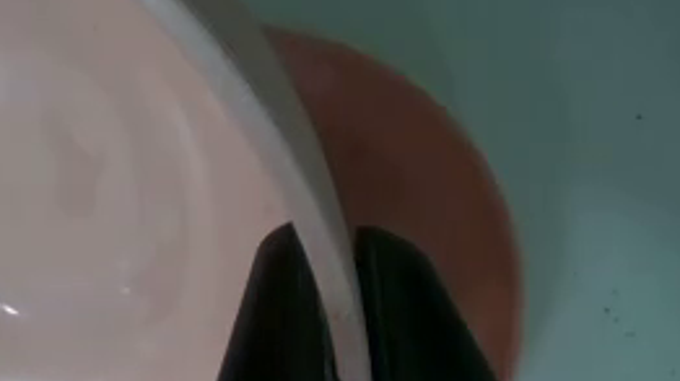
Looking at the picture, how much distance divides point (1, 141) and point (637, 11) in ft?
0.647

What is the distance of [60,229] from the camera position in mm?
153

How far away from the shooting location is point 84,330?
0.160 metres

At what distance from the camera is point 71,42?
0.133m

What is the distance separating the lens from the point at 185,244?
14.4 centimetres

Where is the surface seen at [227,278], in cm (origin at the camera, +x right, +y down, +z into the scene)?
(-1.9, 1.5, 13.9)

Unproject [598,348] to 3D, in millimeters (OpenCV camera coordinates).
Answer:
(62, 39, 206)

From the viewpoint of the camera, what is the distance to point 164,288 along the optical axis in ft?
0.491

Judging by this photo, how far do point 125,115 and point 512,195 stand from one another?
0.128m

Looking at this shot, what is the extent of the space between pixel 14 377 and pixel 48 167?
0.155 ft

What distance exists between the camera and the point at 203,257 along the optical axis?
0.142 metres

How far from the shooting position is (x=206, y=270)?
0.142m

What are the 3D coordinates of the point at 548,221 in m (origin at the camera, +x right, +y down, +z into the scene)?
(0.055, 0.009, 0.228)

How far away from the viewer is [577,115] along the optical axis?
0.813 ft

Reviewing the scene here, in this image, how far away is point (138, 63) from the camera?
13.0cm

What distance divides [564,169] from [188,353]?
0.130 metres

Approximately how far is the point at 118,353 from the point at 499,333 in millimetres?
93
